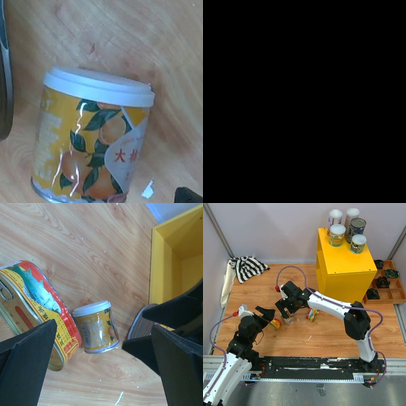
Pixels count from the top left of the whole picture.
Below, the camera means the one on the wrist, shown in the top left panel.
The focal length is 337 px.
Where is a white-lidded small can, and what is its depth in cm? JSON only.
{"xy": [88, 141], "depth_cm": 18.2}
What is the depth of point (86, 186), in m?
0.189
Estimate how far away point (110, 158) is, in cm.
18.9
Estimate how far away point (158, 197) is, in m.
0.251
